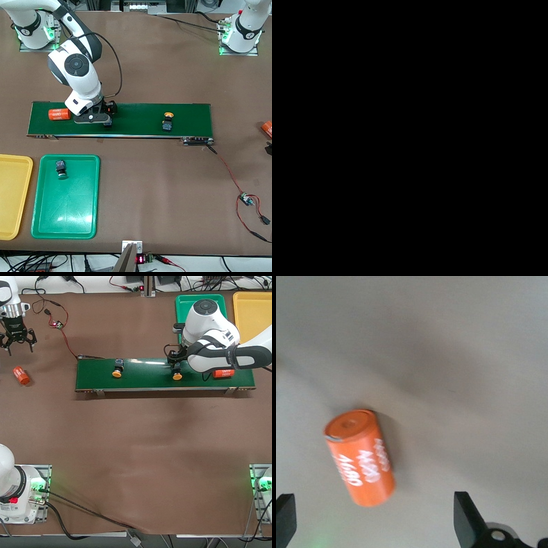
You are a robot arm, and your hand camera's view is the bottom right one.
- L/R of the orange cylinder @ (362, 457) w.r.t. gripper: left
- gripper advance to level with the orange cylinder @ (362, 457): 6.0 centimetres
